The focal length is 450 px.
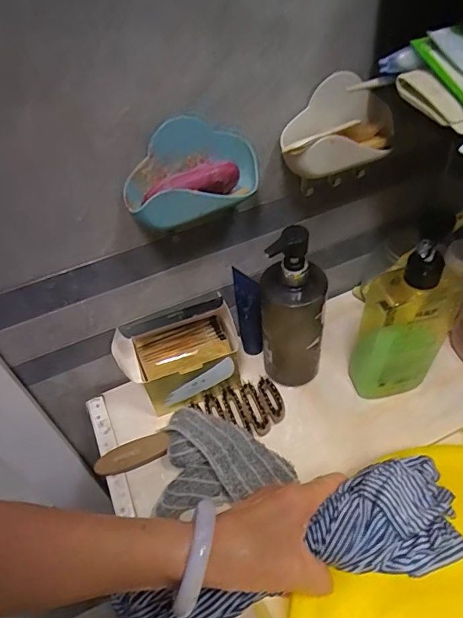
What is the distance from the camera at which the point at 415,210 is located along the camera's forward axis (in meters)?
0.56

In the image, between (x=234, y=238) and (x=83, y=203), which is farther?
(x=234, y=238)

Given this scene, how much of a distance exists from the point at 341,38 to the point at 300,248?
7.56 inches

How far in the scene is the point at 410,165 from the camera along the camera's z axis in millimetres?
506

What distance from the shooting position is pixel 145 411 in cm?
53.3

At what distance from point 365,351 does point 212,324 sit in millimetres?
177

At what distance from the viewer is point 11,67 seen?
0.25m

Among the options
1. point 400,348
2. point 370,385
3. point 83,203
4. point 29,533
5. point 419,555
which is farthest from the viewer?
point 370,385

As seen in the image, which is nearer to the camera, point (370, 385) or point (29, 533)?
point (29, 533)

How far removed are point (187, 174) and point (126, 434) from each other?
301mm

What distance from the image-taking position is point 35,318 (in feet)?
1.47

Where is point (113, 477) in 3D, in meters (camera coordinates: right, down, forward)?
(-0.128, 0.182, 0.485)

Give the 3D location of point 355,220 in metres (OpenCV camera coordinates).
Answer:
(0.150, -0.107, 0.544)

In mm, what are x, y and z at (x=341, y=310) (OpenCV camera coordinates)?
(150, 2, 614)

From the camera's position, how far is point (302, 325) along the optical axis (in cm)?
45.4

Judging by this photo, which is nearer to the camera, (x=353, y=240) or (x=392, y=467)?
(x=392, y=467)

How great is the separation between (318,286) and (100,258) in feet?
0.70

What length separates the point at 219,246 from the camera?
486mm

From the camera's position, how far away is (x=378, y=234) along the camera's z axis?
1.891ft

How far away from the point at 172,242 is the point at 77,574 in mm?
293

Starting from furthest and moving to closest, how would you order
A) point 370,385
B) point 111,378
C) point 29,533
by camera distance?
point 111,378 > point 370,385 > point 29,533

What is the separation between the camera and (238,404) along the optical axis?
1.689ft

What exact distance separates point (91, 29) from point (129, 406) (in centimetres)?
39.4
